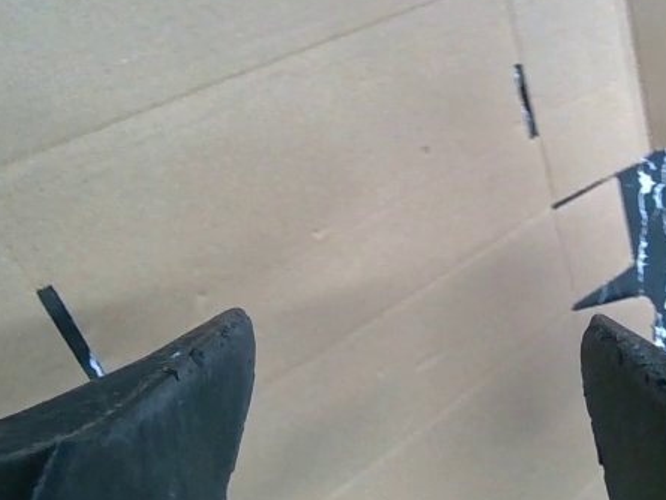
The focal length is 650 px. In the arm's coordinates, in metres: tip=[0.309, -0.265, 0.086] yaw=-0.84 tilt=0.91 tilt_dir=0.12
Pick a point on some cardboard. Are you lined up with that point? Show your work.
Cardboard: pixel (210, 77)
Spot straight below the gripper: (286, 273)
Error right in the picture ~ -0.021 m
Error up in the picture ~ 0.059 m
Picture right, in the arm's axes = (cos(yaw), sin(yaw)) = (cos(-0.84), sin(-0.84)) = (0.667, -0.745)
Picture up, in the arm's axes = (-sin(yaw), cos(yaw)) = (0.745, 0.667)
Move = error right * picture right + error up * picture up = -0.021 * (0.667, -0.745) + 0.059 * (0.745, 0.667) = (0.030, 0.055) m
Target = tip + move = (0.309, -0.265) + (0.030, 0.055) = (0.339, -0.210) m
Length of the move = sqrt(0.030**2 + 0.055**2) = 0.063 m
Lined up (within 0.02 m)? 0.063 >= 0.02, so no
